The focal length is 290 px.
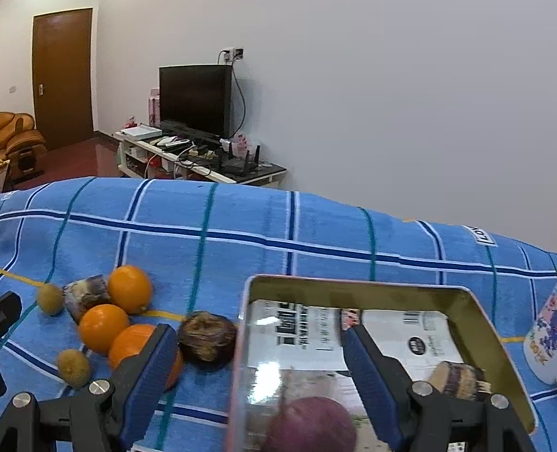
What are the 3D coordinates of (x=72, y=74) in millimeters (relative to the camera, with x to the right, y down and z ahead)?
(-2790, -2218, 2895)

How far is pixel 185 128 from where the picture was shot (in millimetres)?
1820

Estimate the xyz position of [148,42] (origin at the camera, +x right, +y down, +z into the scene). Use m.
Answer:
(-1.128, -1.708, 2.069)

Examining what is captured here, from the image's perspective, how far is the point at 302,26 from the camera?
1.212m

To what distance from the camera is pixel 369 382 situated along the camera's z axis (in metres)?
0.082

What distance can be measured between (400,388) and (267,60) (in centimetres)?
165.5

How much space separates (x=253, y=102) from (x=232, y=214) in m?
1.486

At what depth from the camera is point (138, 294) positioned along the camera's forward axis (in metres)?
0.204

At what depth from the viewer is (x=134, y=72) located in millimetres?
2375

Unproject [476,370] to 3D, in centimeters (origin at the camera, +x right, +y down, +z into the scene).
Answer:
(14.3, 9.6, 15.1)

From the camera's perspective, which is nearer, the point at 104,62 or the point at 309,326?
the point at 309,326

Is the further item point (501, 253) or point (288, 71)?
point (288, 71)

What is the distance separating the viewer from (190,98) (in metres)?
1.698

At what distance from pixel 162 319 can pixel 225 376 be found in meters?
0.072

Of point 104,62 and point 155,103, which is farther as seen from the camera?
point 104,62

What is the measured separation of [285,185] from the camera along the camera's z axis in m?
1.612

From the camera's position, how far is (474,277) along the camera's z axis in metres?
0.252

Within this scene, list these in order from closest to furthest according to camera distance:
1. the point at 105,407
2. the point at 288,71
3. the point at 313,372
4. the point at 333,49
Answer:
the point at 105,407
the point at 313,372
the point at 333,49
the point at 288,71

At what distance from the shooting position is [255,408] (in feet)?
0.518

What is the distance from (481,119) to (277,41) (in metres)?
1.064

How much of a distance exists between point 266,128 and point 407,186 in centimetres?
82.9

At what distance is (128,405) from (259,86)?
1675mm

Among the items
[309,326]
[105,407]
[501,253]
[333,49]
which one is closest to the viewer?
[105,407]
